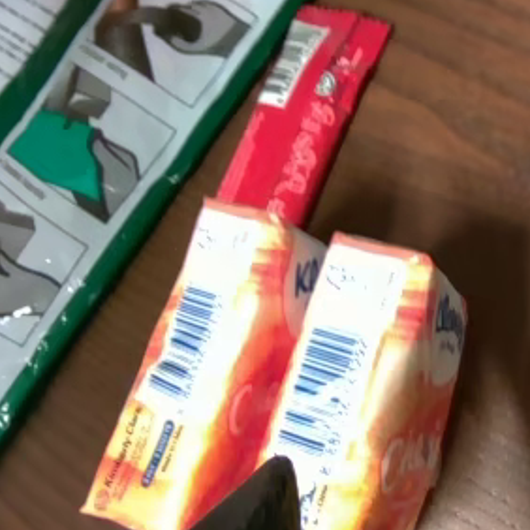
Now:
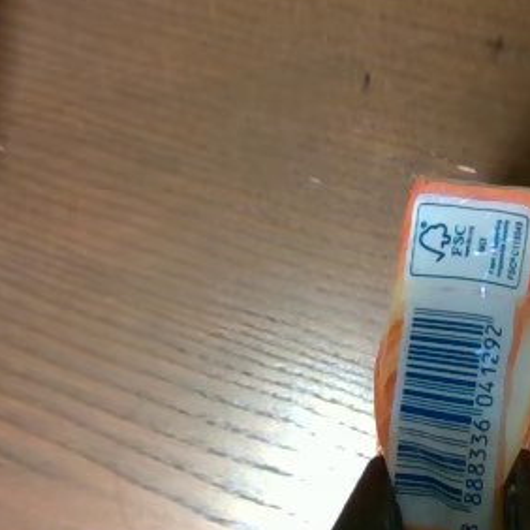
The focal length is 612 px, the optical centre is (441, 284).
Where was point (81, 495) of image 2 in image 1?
out of view
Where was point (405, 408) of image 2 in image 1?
moved
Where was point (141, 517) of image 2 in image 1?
out of view
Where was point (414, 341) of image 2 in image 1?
moved
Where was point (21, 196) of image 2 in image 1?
hidden
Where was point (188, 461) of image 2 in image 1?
out of view
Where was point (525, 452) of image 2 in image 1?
on the gripper
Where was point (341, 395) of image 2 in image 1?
out of view
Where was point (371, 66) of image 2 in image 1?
out of view
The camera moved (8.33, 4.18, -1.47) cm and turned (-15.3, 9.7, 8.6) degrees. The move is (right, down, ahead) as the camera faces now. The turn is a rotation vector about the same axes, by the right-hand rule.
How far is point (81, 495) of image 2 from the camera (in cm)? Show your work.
Match in image 1: out of view, so can't triangulate
Depth ≈ 19.2 cm
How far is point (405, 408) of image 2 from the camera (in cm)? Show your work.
Match in image 1: it moved, so can't triangulate
Depth ≈ 8.2 cm
